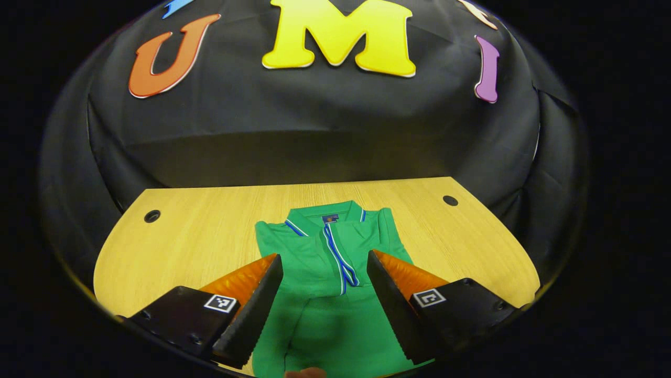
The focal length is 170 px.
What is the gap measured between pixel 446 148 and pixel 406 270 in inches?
15.45

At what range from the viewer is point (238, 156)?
0.974 feet

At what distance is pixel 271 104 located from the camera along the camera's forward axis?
24.3cm

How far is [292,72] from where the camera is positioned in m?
0.212

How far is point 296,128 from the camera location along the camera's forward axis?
277 mm

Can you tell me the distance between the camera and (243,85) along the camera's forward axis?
21.2 centimetres

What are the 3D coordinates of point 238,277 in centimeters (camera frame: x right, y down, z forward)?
(-6.6, 6.7, 8.9)

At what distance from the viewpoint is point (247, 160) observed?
1.008 feet

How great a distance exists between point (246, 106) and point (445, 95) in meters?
0.408

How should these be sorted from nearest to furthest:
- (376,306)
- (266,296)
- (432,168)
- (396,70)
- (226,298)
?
(226,298) → (266,296) → (376,306) → (396,70) → (432,168)

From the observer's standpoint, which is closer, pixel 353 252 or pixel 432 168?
pixel 353 252

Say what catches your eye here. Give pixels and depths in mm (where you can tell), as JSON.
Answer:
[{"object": "green polo shirt", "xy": [325, 315]}, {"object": "wooden table", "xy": [209, 236], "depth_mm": 236}]

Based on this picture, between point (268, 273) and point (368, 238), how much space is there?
0.675 feet

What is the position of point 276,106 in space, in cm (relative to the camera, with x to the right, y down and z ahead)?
(-10.0, -17.0, 24.7)

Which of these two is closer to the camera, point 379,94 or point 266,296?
point 266,296

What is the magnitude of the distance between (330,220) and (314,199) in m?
0.071

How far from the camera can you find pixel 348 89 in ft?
0.790

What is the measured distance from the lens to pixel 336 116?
27.0cm
